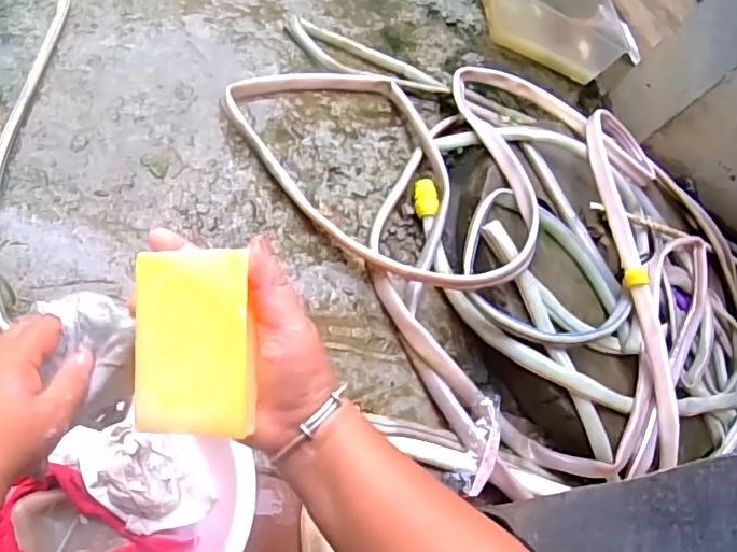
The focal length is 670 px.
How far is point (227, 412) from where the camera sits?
349mm

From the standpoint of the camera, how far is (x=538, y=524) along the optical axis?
2.439 ft

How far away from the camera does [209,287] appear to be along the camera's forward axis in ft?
1.17

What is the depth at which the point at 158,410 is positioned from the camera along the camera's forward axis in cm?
35.2

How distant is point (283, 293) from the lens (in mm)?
360

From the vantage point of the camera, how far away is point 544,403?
1.06 meters

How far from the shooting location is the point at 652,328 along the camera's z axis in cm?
108.7

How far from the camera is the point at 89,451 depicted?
68.4cm

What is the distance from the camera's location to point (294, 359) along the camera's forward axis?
0.36 meters
